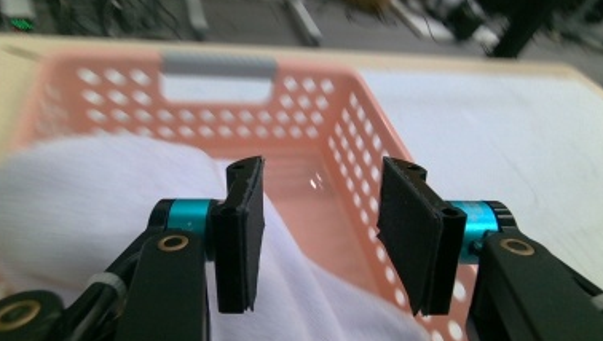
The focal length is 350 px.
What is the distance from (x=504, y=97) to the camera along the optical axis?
19.54 inches

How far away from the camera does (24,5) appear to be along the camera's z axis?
1.221m

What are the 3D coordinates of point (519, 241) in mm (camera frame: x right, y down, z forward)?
(42, 14, 69)

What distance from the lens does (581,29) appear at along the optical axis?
10.249 feet

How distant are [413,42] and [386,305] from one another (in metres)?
2.188

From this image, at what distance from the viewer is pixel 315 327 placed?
19.9 cm

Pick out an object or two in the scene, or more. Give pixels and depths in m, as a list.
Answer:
- basket [350, 137]: 0.272 m

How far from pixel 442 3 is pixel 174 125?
8.376 feet

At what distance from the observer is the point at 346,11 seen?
217.8 cm

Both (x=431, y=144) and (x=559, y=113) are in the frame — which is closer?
(x=431, y=144)

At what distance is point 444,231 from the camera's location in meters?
0.073

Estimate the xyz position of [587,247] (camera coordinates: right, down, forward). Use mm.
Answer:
(268, 72, 332)

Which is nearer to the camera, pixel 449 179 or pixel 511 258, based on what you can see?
pixel 511 258

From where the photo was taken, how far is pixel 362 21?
214.3cm

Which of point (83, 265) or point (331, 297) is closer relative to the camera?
point (83, 265)

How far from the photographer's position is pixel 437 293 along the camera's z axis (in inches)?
3.03

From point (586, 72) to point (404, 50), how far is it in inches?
60.18
